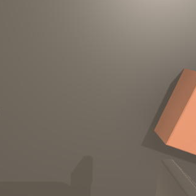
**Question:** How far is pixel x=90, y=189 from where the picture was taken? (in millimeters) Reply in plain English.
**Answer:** From the viewpoint of this photo, pixel x=90, y=189 is 204 mm away.

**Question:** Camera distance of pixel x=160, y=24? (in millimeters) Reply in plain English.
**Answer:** The estimated depth of pixel x=160, y=24 from the camera is 177 mm.

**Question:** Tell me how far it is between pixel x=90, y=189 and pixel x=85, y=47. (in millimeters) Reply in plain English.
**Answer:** From pixel x=90, y=189 to pixel x=85, y=47 it is 119 mm.

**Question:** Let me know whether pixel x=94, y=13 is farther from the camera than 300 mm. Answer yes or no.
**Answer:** no

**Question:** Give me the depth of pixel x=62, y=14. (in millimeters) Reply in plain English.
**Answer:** In camera coordinates, pixel x=62, y=14 has a depth of 170 mm.

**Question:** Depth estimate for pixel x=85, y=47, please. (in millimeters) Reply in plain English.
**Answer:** In camera coordinates, pixel x=85, y=47 has a depth of 176 mm.

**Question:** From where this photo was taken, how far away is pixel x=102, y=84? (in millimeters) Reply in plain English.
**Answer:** From where the picture was taken, pixel x=102, y=84 is about 183 mm away.

